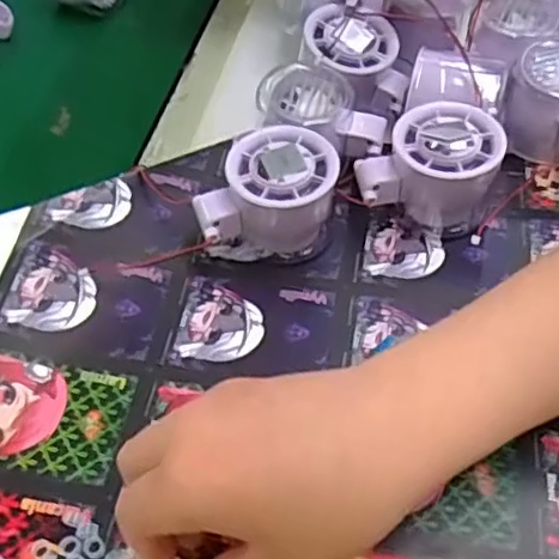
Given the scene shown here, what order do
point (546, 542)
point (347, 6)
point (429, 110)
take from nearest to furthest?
point (546, 542) → point (429, 110) → point (347, 6)

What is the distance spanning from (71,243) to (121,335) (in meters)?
0.064

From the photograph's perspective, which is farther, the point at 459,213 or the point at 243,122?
the point at 243,122

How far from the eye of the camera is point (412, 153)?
1.273ft

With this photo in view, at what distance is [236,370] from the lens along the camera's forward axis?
1.209 feet

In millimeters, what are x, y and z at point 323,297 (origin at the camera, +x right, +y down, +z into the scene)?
(24, 10, 394)

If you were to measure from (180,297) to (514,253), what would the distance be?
18.9 centimetres

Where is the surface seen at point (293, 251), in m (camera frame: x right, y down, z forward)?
(0.008, -0.016, 0.408)

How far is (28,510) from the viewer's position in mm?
326

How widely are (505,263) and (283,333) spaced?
13.2cm

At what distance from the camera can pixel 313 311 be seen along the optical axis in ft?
1.277

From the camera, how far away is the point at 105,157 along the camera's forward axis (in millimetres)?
676

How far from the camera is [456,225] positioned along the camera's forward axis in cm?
41.5

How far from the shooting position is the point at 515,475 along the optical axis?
32.7 cm

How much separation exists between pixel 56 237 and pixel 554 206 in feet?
0.948

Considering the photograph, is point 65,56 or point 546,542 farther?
point 65,56

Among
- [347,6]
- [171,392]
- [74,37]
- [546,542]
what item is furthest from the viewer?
[74,37]

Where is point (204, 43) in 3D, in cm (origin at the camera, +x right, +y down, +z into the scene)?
(-5.7, -17.8, 54.2)

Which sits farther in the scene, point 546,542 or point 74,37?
point 74,37

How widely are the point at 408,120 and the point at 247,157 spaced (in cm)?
9.3

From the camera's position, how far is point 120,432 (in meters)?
0.349

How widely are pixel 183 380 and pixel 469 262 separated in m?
0.172

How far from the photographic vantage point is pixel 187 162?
1.456ft
